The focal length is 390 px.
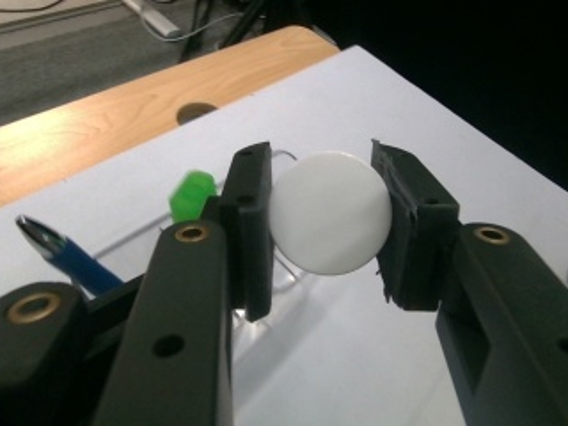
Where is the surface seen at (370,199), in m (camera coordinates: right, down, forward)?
(0.022, -0.003, 0.097)

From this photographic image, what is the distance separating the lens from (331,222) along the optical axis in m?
0.097

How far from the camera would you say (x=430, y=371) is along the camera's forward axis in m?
0.269

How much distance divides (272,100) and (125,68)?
1.180m

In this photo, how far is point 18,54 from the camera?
4.281ft

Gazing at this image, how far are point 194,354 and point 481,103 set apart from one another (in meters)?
1.181

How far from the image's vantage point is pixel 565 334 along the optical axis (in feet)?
0.179

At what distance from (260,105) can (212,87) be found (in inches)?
2.71

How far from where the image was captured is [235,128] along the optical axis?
1.228ft

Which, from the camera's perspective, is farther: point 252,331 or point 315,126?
point 315,126

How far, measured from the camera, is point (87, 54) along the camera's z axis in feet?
4.526

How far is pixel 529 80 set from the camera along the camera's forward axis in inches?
36.88

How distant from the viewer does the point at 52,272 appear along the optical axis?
0.258 metres

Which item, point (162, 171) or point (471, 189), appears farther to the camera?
point (471, 189)

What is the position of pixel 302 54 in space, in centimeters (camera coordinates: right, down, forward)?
(2.5, -21.2, 51.1)

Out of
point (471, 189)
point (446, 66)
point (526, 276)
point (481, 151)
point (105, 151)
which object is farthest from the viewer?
point (446, 66)

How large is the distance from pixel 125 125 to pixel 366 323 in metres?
0.286

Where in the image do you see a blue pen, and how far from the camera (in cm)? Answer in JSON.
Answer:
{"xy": [66, 254], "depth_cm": 14.5}
